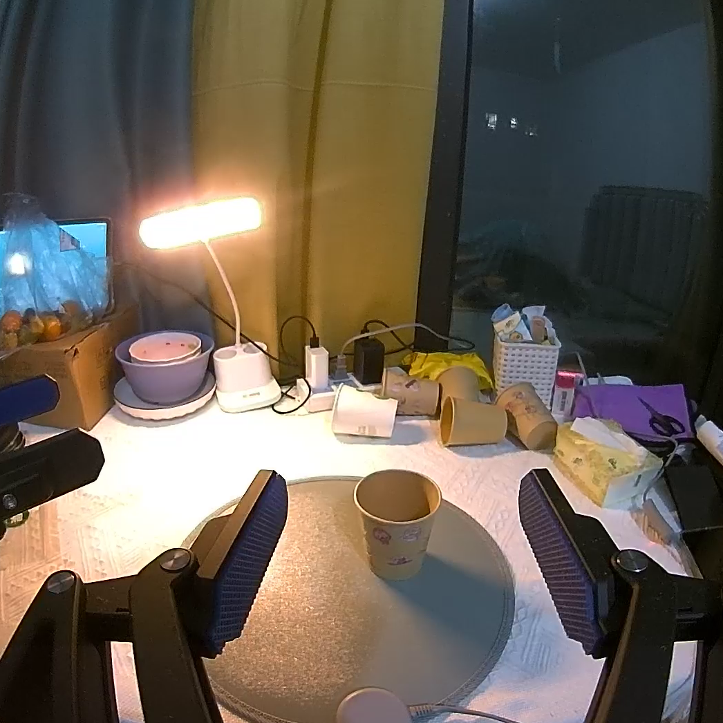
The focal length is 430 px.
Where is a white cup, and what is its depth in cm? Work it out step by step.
Pixel: (365, 413)
Edges: (332, 408), (395, 418)
Apparent size = √((395 − 332)² + (418 − 408)²) = 64 px
Actual size ≈ 8.6 cm
Depth = focal length × actual size / apparent size = 430 × 8.6 / 64 = 57.8 cm
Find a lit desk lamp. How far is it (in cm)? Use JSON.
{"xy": [202, 223], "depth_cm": 46.8}
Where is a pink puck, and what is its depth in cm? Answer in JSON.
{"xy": [372, 712], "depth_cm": 21.9}
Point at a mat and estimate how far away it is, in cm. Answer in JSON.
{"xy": [298, 609], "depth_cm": 31.3}
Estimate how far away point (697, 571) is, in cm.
32.5
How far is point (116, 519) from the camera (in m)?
0.370
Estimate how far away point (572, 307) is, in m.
0.902
